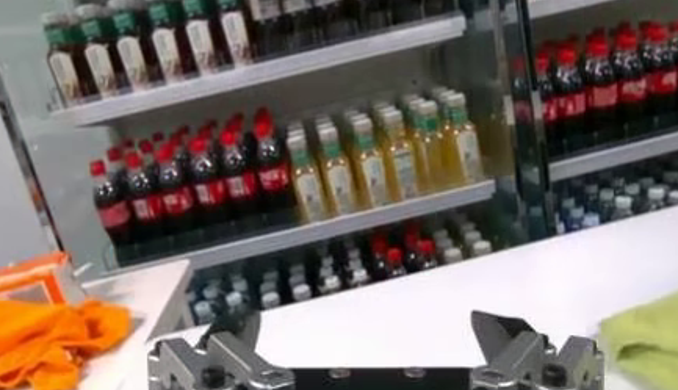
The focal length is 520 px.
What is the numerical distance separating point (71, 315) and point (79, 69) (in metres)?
0.624

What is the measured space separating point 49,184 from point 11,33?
0.985 feet

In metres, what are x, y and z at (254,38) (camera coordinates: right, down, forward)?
(-0.178, -0.329, 1.083)

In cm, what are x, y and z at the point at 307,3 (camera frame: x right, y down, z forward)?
(-6.5, -39.3, 106.3)

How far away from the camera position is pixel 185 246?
3.687 ft

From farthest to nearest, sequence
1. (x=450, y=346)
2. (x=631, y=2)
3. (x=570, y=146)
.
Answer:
(x=631, y=2) → (x=570, y=146) → (x=450, y=346)

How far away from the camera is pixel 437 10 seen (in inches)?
43.37

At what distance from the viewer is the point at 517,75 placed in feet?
3.302

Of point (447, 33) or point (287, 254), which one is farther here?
point (287, 254)

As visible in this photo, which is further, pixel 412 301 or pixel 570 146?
pixel 570 146

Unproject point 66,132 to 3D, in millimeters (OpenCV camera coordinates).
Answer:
(-608, -140, 1142)

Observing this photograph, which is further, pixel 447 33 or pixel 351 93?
pixel 351 93

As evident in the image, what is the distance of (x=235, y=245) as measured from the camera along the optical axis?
1.107 metres

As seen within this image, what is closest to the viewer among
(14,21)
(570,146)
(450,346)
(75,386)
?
(450,346)

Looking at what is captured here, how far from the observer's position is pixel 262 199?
113.0cm

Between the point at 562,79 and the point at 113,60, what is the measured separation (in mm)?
968

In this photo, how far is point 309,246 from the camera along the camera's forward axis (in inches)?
54.17

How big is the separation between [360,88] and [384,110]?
0.245 m

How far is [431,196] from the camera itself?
1.125 metres

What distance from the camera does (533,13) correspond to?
3.502ft

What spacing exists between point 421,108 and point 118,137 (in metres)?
0.810

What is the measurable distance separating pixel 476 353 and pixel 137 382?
348 millimetres

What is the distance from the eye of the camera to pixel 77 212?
3.605 ft
